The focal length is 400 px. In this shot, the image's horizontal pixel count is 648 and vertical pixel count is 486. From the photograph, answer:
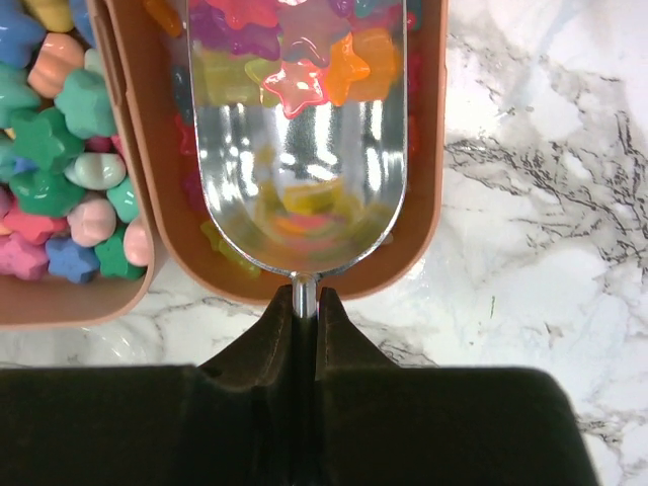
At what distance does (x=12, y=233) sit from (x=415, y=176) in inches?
6.83

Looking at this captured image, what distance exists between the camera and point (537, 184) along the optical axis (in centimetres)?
18.5

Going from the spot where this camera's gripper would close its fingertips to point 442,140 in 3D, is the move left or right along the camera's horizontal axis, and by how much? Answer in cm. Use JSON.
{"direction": "right", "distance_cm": 4.4}

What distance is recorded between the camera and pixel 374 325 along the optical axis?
214mm

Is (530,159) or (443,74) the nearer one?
(443,74)

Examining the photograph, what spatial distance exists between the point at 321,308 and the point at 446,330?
0.406 feet

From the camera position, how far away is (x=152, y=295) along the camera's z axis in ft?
0.666

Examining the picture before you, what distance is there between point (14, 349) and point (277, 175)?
0.201 meters

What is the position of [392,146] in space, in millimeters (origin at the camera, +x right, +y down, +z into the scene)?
(18, -28, 111)

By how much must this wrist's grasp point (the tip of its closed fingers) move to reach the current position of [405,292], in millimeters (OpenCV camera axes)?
(47, 5, 57)

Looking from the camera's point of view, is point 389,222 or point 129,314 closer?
point 389,222

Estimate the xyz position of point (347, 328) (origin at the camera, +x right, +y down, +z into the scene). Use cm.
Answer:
(0.5, 2.1, 10.0)

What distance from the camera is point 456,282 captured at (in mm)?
205

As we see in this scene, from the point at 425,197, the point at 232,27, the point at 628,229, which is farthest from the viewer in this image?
the point at 628,229

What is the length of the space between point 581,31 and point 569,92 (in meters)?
0.023

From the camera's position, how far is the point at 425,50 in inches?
5.24

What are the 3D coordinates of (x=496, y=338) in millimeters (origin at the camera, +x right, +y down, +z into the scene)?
(95, 52, 220)

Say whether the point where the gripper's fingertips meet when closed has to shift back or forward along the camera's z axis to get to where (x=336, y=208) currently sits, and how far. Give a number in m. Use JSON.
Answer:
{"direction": "back", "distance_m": 0.033}

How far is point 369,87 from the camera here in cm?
10.7

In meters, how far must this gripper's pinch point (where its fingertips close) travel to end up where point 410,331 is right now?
0.090

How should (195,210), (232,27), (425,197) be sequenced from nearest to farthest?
(232,27) → (425,197) → (195,210)

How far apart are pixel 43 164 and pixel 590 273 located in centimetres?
25.2

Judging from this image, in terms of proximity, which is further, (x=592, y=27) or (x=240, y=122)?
(x=592, y=27)

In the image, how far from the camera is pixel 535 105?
0.560ft

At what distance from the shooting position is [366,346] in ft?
0.293

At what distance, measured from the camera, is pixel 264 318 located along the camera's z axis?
107mm

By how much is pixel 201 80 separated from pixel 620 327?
0.246m
